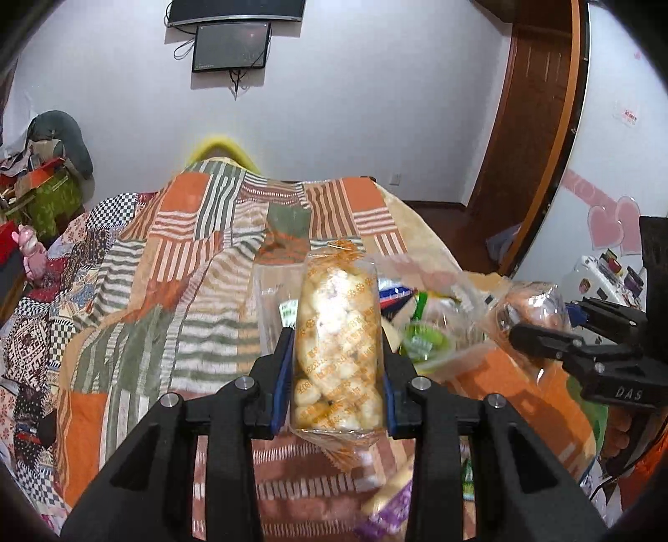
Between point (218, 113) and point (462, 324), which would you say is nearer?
point (462, 324)

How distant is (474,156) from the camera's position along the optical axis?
76.33 inches

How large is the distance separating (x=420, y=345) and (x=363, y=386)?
15.3 cm

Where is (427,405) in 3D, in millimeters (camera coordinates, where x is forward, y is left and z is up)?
(66, -28, -41)

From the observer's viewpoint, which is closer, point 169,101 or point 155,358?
point 155,358

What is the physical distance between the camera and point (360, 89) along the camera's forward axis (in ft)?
4.288

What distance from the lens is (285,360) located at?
9.2 cm

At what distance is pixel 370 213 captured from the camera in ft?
2.205

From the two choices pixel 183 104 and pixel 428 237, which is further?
pixel 183 104

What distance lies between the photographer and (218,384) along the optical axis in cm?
23.5

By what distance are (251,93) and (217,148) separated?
38.0cm

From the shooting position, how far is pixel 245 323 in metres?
0.306

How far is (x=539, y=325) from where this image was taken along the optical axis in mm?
125

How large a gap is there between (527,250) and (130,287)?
5.397ft

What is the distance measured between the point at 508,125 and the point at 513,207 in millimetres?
708

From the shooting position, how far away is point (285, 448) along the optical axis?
0.188 meters

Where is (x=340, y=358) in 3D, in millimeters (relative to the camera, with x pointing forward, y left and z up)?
(83, -2, -30)
